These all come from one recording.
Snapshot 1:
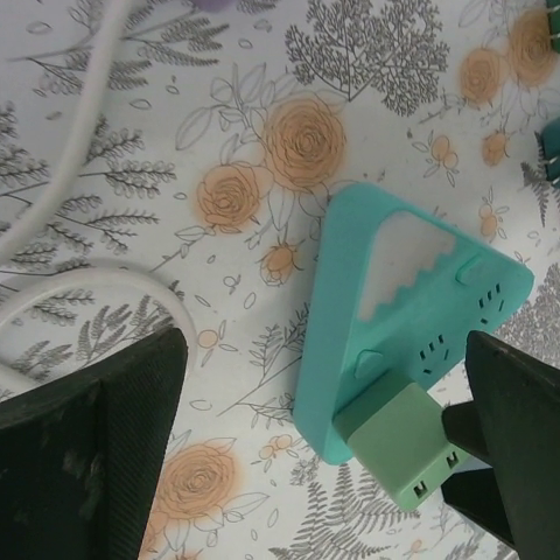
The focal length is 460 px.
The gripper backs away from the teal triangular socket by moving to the left.
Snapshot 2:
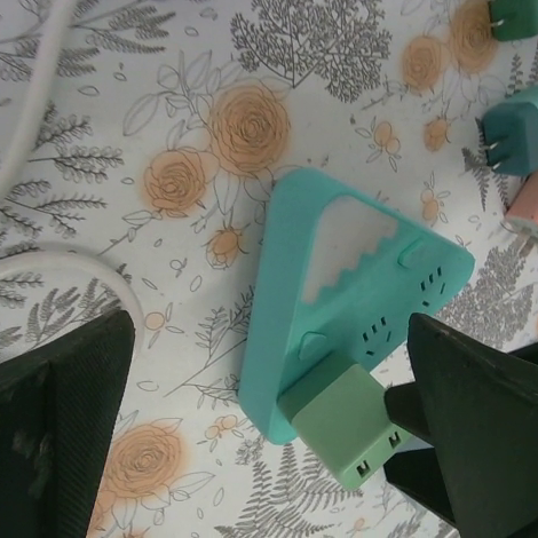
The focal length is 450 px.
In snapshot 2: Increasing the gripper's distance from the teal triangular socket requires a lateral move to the left.
